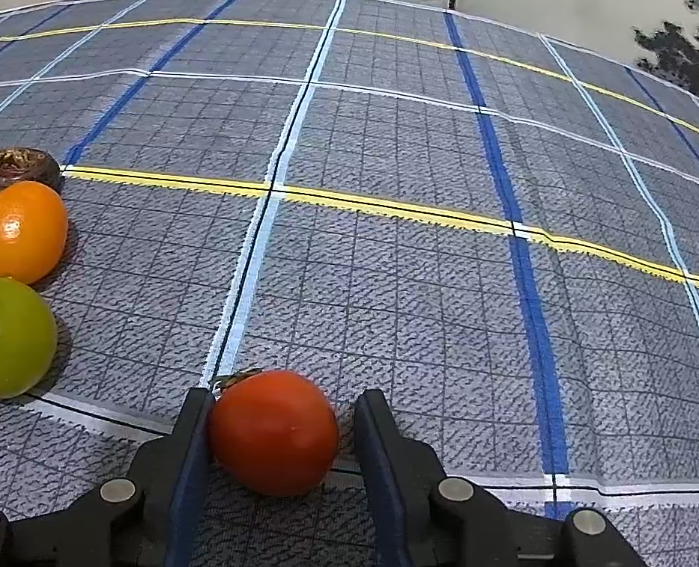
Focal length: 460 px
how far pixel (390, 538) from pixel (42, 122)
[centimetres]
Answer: 27.2 centimetres
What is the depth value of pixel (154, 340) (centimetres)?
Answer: 13.6 centimetres
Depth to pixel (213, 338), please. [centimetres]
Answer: 13.9 centimetres
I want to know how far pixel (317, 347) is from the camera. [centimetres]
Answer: 14.2 centimetres
